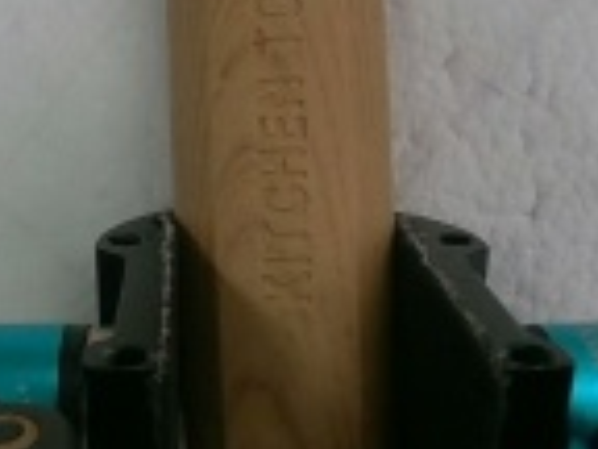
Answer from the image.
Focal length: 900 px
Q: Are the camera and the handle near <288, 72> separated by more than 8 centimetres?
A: Yes.
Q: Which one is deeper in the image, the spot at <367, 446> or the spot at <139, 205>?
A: The spot at <139, 205>.
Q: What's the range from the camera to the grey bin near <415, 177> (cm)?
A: I can't tell, because I don't see any grey bin.
